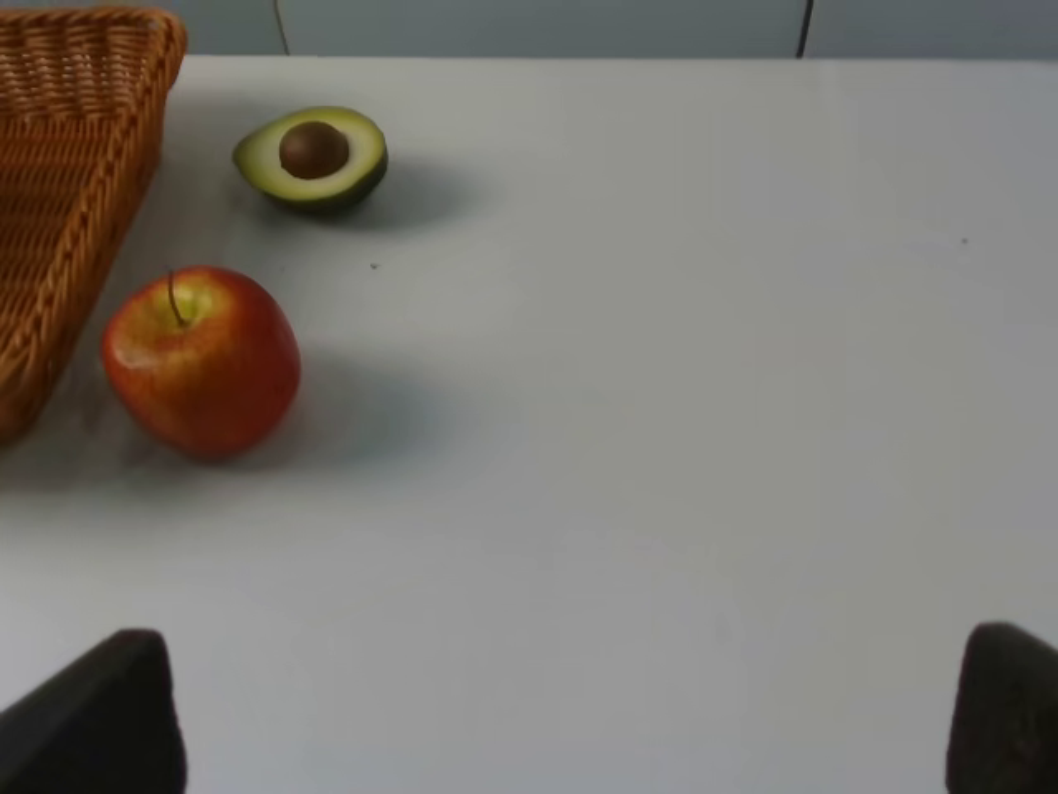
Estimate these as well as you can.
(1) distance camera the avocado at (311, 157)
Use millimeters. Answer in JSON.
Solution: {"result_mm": 534}
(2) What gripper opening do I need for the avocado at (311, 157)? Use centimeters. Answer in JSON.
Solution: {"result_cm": 8.2}
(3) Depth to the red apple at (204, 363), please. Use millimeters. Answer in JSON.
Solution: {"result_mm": 413}
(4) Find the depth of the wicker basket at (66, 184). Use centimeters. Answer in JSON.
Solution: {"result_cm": 56.6}
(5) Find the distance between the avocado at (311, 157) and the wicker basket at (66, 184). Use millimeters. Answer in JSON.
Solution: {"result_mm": 147}
